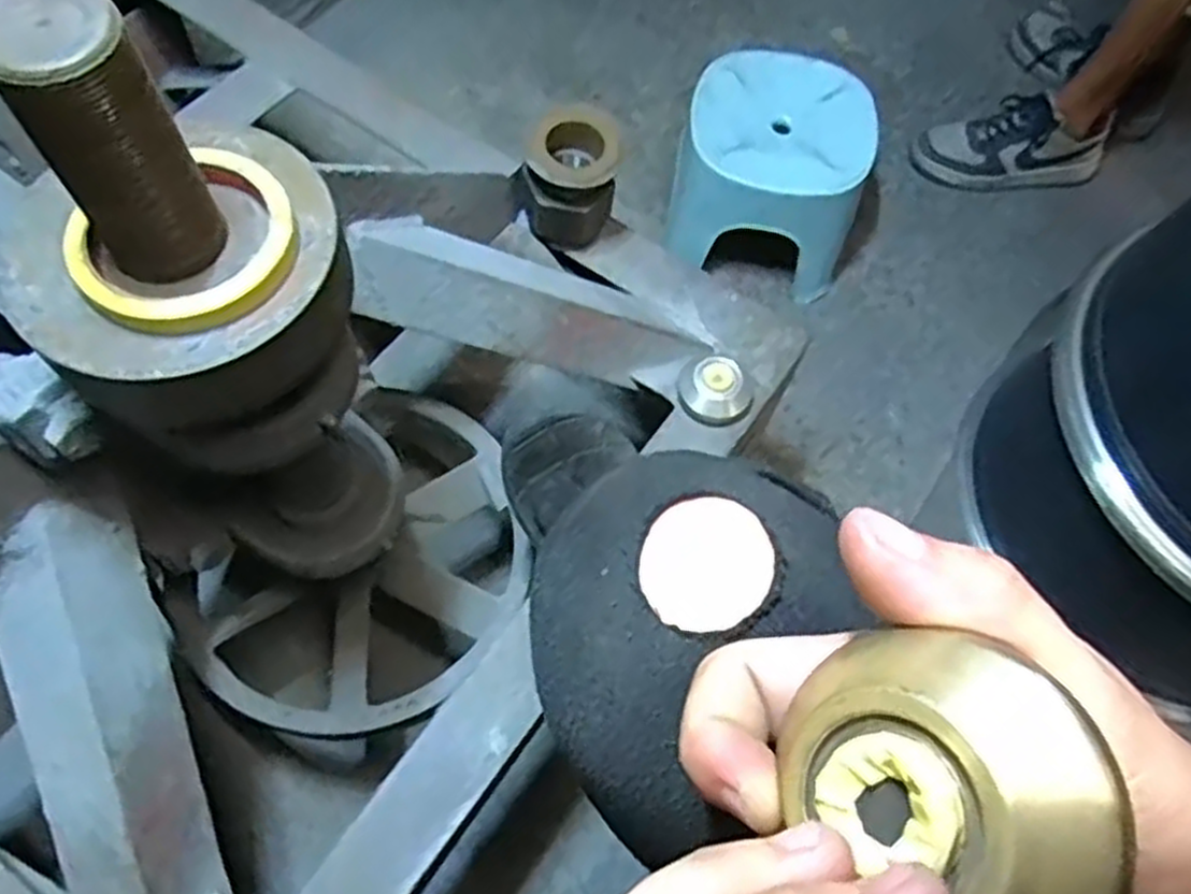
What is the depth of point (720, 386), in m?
0.691
